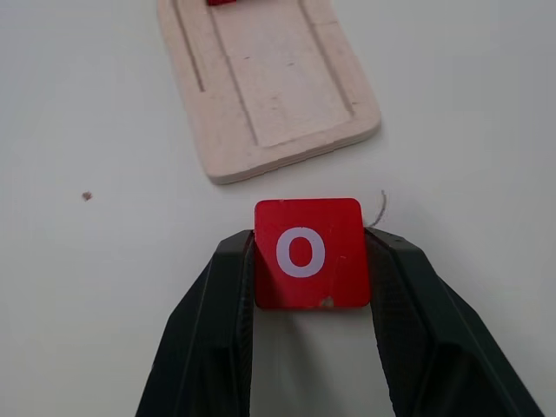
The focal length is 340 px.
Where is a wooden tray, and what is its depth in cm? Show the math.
Location: (276, 93)
Opposite edges: (182, 95), (349, 45)
Size in the image = sqrt((349 - 182)^2 + (95 - 45)^2) = 174 px
Physical size: about 6.8 cm
Depth = focal length * physical size / size in the image = 340 * 6.8 / 174 = 13.3 cm
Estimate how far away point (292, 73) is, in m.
0.13
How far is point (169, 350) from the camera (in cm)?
6.0
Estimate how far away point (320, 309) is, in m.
0.11
